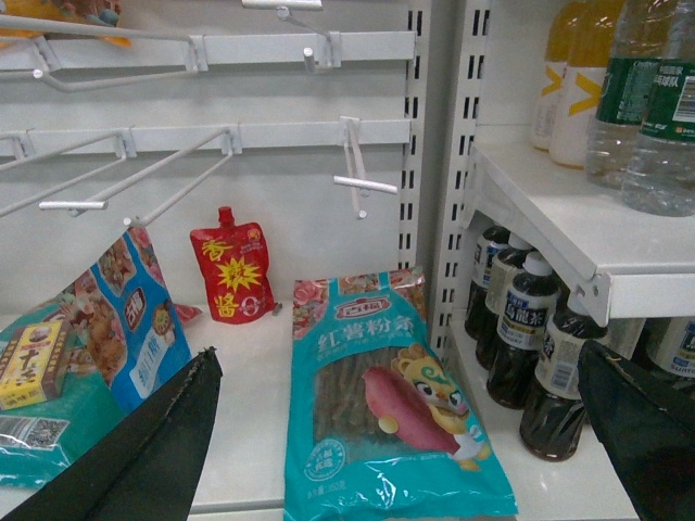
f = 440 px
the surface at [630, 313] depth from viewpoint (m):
0.29
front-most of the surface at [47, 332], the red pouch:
surface at [47, 332]
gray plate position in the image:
No gray plate in view.
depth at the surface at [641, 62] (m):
0.37
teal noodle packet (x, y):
[380, 403]
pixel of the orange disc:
Not in view.
